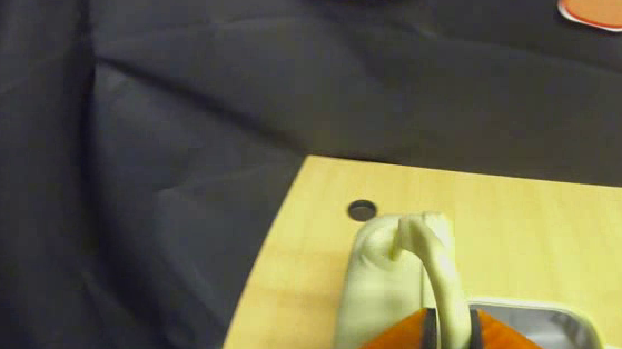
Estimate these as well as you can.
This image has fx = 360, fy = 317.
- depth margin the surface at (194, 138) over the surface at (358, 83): 16.1 centimetres
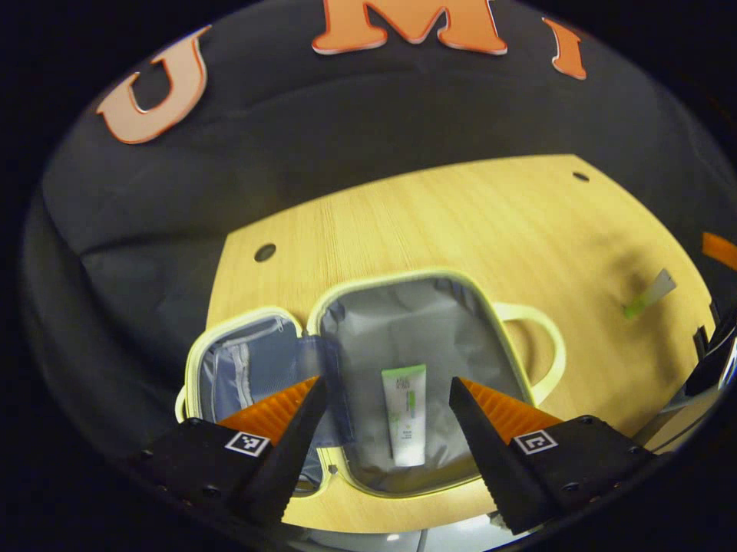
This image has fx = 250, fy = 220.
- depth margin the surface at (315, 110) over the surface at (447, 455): 15.8 centimetres
